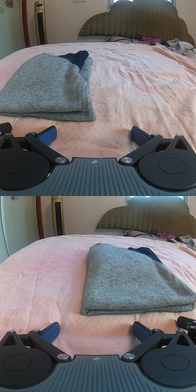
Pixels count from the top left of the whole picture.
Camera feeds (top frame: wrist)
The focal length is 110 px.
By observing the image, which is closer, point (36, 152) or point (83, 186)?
point (83, 186)

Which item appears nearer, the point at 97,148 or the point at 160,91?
the point at 97,148

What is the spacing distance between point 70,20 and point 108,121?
58.41 inches

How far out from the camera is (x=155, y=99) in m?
0.20

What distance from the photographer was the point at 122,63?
345 millimetres

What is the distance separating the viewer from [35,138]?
0.234 ft

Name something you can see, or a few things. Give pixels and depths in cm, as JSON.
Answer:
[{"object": "sweater", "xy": [43, 86], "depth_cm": 18.7}]

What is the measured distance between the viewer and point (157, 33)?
4.219 feet

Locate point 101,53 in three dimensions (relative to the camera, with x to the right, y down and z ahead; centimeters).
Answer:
(1.4, -18.9, 44.6)

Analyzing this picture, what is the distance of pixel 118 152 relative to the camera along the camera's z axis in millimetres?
119

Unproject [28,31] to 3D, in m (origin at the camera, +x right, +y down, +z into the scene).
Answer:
(-0.968, -0.952, 1.141)

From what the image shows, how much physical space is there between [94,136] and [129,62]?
0.947ft

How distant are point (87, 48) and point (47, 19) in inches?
45.78

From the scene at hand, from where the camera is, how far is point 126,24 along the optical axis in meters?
1.22

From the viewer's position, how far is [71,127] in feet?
0.48

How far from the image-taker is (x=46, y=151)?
60mm

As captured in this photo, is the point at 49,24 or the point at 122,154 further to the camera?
the point at 49,24

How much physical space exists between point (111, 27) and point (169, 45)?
83.7cm
